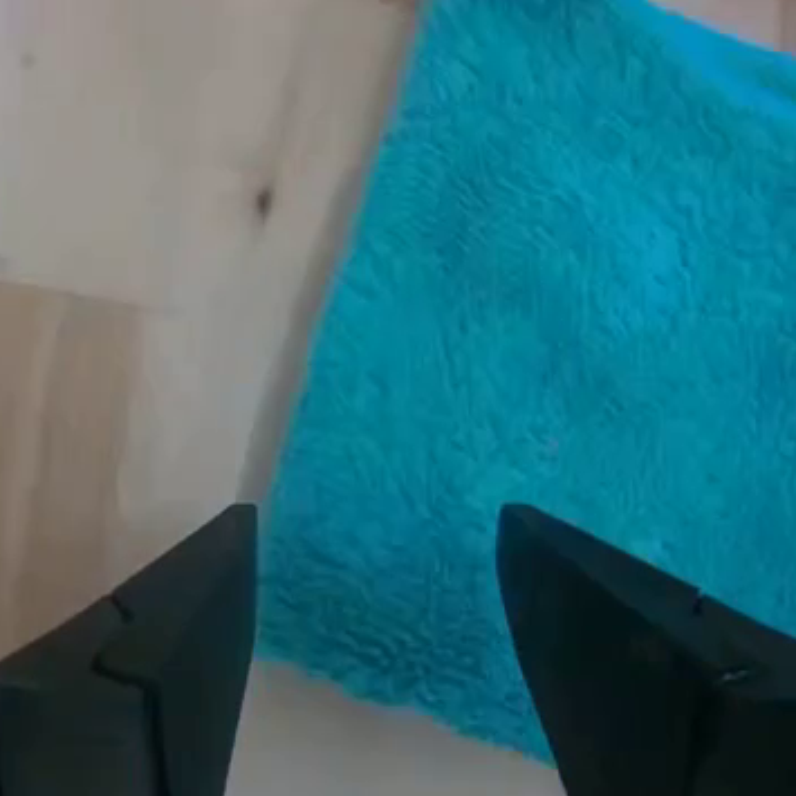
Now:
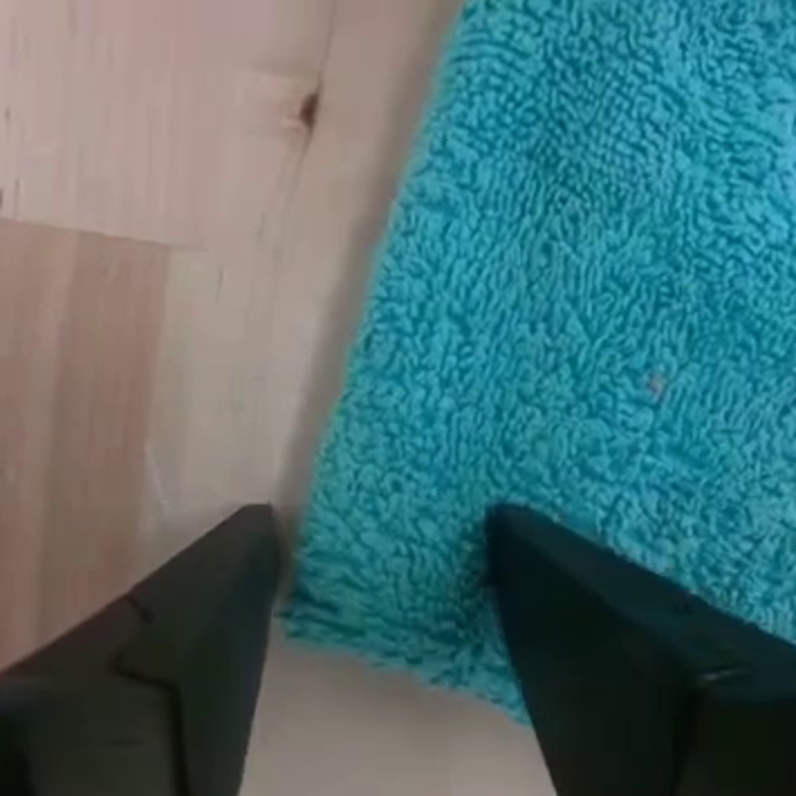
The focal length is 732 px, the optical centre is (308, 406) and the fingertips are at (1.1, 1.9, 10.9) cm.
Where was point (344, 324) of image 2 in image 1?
[288, 384]
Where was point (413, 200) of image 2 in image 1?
[343, 285]
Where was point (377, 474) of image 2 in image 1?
[309, 506]
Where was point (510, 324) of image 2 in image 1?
[424, 387]
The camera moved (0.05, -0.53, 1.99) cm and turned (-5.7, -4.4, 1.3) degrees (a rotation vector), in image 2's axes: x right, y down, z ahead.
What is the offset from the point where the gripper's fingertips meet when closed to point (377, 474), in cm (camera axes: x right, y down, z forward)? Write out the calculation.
Same point in image 1: (309, 506)
Lens distortion: small
Without the rotation = (309, 506) rotated by (5.7, 4.4, -1.3) degrees = (367, 432)
Disparity in y = 432 - 474 = -42 px
Pixels from centre = 432 - 406 = 26 px
Depth = (focal length × move down - pixels from centre × move ahead) / disparity = (732 × (-0.53) - 26 × 1.99) / (-42) = (-387.96 - 51.74) / (-42) = -439.7 / (-42) = 10.5 cm
Right of the camera = (x - centre x) × depth / focal length = (377 - 308) × 10.5 / 732 = 1.0 cm
Down from the camera = (y - centre y) × depth / focal length = (474 - 406) × 10.5 / 732 = 1.0 cm
From the fingertips = (right, down, depth) - fingertips = (1.0, 1.0, 10.5) - (1.1, 1.9, 10.9) = (-0.1, -0.9, -0.4) cm
Between the fingers? yes
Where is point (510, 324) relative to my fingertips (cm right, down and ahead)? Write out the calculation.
Same point in image 1: (424, 387)
Lens distortion: small
Without the rotation = (424, 387) rotated by (5.7, 4.4, -1.3) degrees = (482, 309)
Disparity in x = 482 - 510 = -28 px
Pixels from centre = 482 - 308 = 174 px
Depth = (focal length × move right - pixels from centre × move ahead) / disparity = (732 × 0.05 - 174 × 1.99) / (-28) = (36.6 - 346.26) / (-28) = -309.66 / (-28) = 11.1 cm
Right of the camera = (x - centre x) × depth / focal length = (510 - 308) × 11.1 / 732 = 3.1 cm
Down from the camera = (y - centre y) × depth / focal length = (324 - 406) × 11.1 / 732 = -1.2 cm
From the fingertips = (right, down, depth) - fingertips = (3.1, -1.2, 11.1) - (1.1, 1.9, 10.9) = (2.0, -3.1, 0.2) cm
Between the fingers? no
